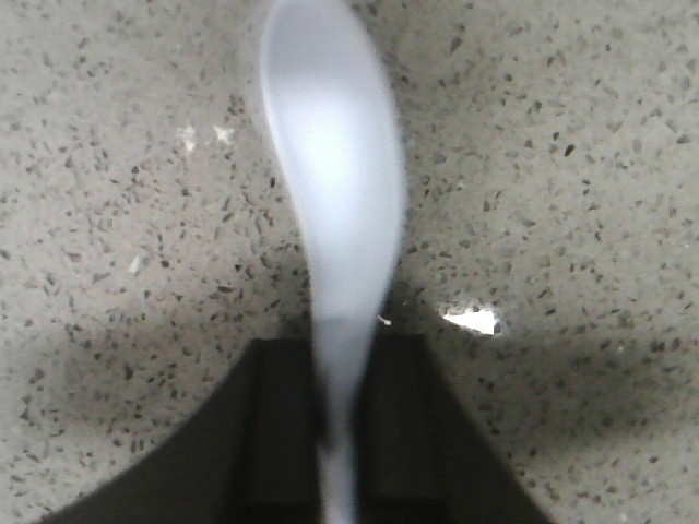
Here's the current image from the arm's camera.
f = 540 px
[INFO] the short pale blue plastic spoon seen at 334,185 depth value: 11.1 cm
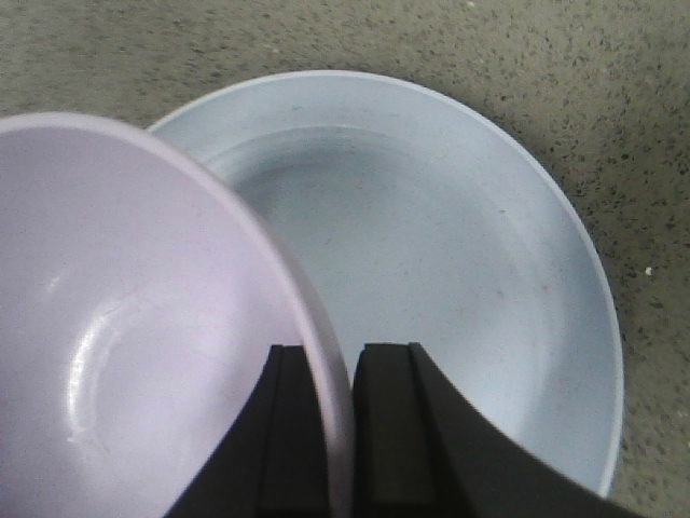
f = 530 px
[INFO] the plate seen at 453,281 depth value: 21.1 cm
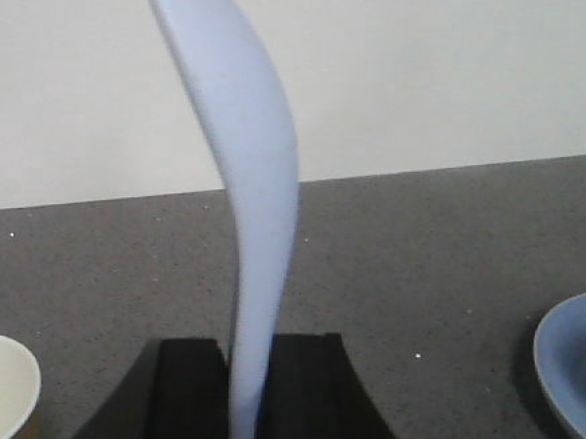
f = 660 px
[INFO] the spoon seen at 256,191 depth value: 8.9 cm
